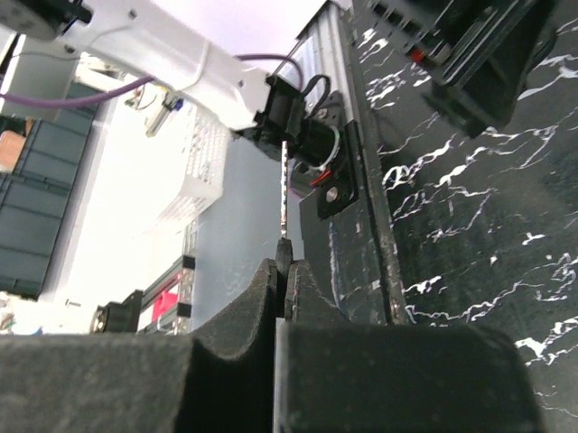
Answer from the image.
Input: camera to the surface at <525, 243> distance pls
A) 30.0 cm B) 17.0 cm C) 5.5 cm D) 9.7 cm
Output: A
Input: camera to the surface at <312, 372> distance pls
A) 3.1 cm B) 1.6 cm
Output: A
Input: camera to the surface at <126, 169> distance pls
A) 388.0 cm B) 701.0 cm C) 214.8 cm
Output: C
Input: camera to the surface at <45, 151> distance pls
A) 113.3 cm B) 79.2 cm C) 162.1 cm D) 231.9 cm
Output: D
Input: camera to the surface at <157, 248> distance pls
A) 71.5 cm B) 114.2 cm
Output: B
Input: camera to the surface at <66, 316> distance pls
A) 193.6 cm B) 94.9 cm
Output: B
